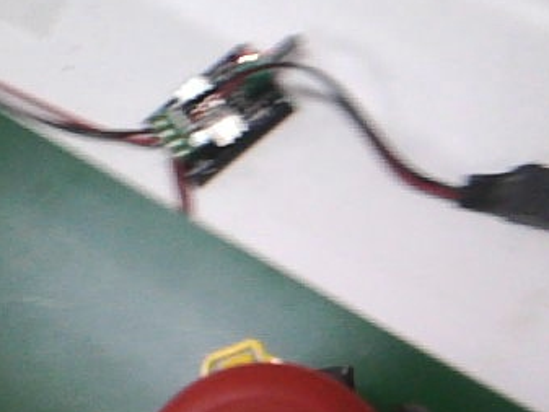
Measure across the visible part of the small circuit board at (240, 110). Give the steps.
Actual size ≈ 3.3 cm
Endpoints: (207, 68), (261, 136)
Apparent size = √((261 − 207)² + (136 − 68)²) = 87 px
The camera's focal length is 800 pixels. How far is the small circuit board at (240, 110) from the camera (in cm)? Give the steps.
Distance = focal length × actual size / apparent size = 800 × 3.3 / 87 = 30.3 cm
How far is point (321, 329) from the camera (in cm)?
22.1
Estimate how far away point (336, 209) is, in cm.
29.9
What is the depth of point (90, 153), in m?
0.31
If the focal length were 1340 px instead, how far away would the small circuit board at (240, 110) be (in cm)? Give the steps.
Distance = focal length × actual size / apparent size = 1340 × 3.3 / 87 = 50.8 cm
